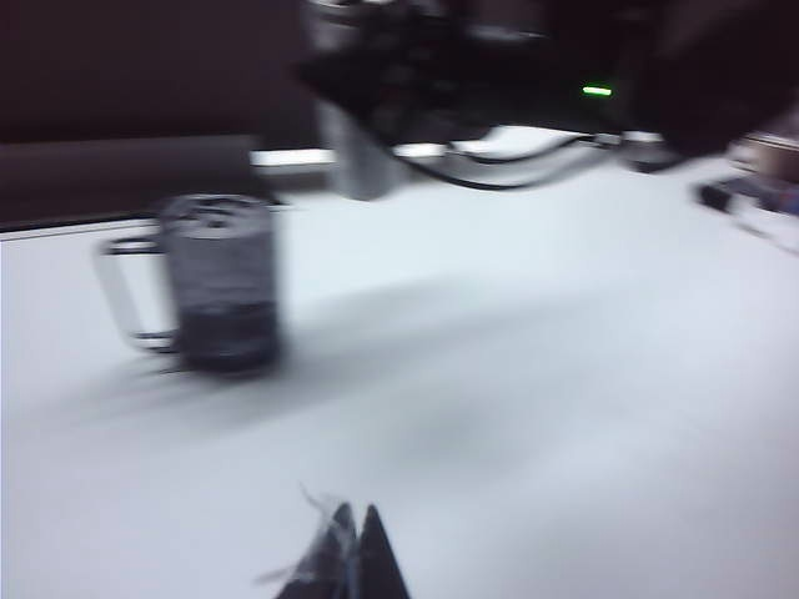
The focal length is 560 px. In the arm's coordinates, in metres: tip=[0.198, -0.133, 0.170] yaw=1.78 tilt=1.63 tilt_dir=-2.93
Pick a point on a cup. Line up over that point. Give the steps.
Cup: pixel (222, 281)
Spot straight below the gripper: below the picture
Gap right in the picture ~ -0.103 m
Gap up in the picture ~ 0.239 m
Picture right, in the arm's axes = (cos(yaw), sin(yaw)) = (cos(1.78), sin(1.78)) = (-0.208, 0.978)
Picture up, in the arm's axes = (-sin(yaw), cos(yaw)) = (-0.978, -0.208)
Move = gap right * picture right + gap up * picture up = -0.103 * (-0.208, 0.978) + 0.239 * (-0.978, -0.208) = (-0.212, -0.150) m
Target = tip + move = (0.198, -0.133) + (-0.212, -0.150) = (-0.014, -0.283) m
Distance to move = sqrt((-0.212)**2 + (-0.150)**2) = 0.260 m
Lined up before the move (within 0.02 m)? 0.260 >= 0.02, so no
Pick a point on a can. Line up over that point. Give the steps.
Can: pixel (360, 155)
Spot straight below the gripper: below the picture
Gap right in the picture ~ -0.031 m
Gap up in the picture ~ 0.340 m
Picture right, in the arm's axes = (cos(yaw), sin(yaw)) = (cos(1.78), sin(1.78)) = (-0.208, 0.978)
Picture up, in the arm's axes = (-sin(yaw), cos(yaw)) = (-0.978, -0.208)
Move = gap right * picture right + gap up * picture up = -0.031 * (-0.208, 0.978) + 0.340 * (-0.978, -0.208) = (-0.326, -0.101) m
Target = tip + move = (0.198, -0.133) + (-0.326, -0.101) = (-0.128, -0.234) m
Distance to move = sqrt((-0.326)**2 + (-0.101)**2) = 0.341 m
Lined up before the move (within 0.02 m)? 0.341 >= 0.02, so no
